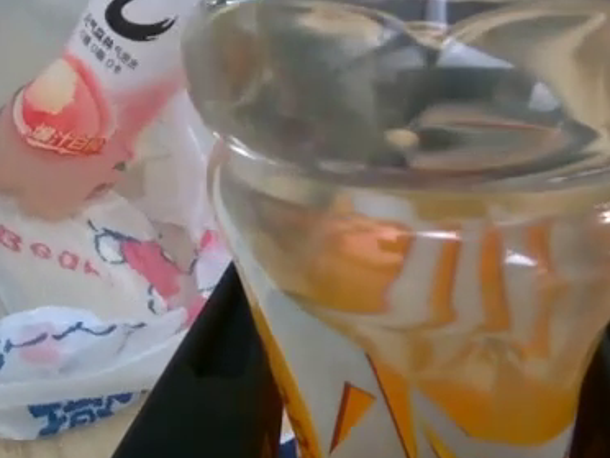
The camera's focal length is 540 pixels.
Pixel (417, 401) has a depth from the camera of 3.0 inches.
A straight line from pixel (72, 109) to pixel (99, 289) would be 3.7 inches long.
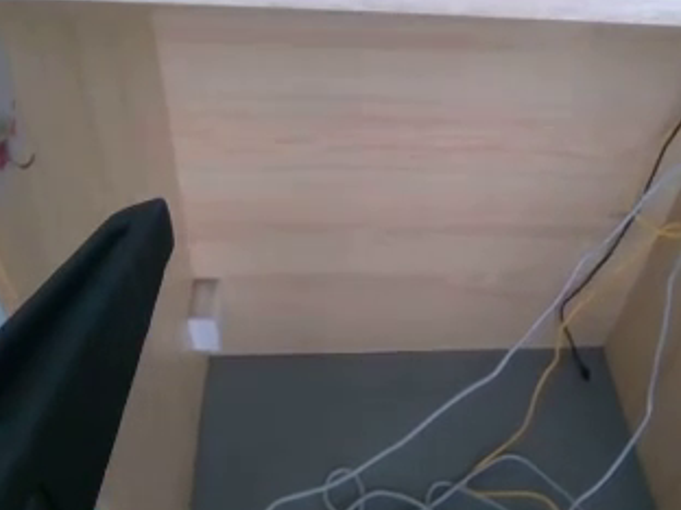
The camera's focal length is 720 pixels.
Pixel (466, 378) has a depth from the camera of 49.0 inches.
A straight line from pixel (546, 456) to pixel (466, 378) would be 7.3 inches long.
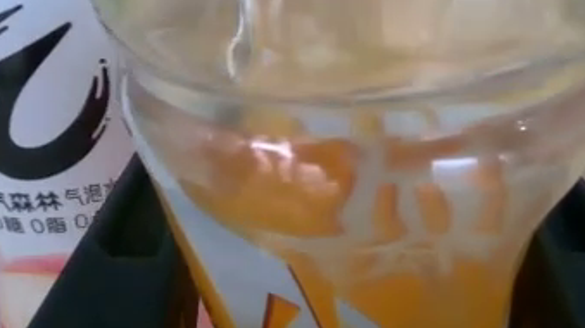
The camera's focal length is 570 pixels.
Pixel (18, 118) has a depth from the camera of 4.5 inches.
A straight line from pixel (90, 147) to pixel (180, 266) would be 2.0 inches long.
